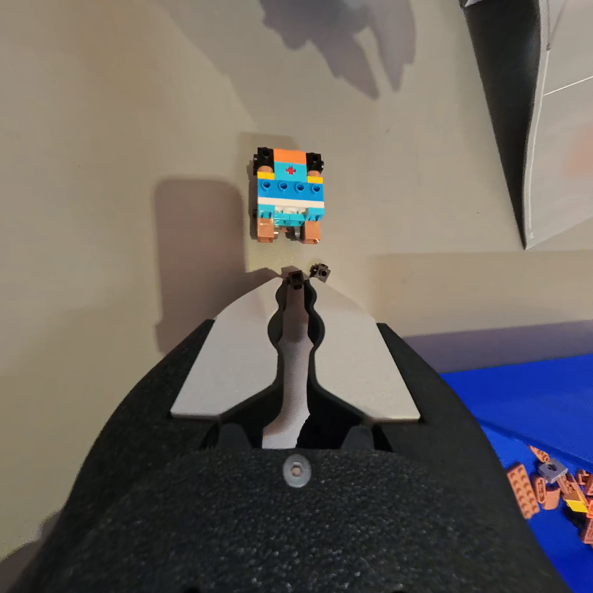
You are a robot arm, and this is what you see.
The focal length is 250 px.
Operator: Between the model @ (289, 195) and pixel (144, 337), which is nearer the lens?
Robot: The model @ (289, 195)
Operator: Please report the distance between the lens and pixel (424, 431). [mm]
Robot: Approximately 61 millimetres
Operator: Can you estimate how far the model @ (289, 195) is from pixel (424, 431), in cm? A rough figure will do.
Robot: Approximately 11 centimetres
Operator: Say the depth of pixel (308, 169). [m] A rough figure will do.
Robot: Approximately 0.12 metres
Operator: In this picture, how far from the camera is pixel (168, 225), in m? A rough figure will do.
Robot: Approximately 0.14 metres
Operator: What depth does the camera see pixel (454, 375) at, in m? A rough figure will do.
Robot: Approximately 0.18 metres
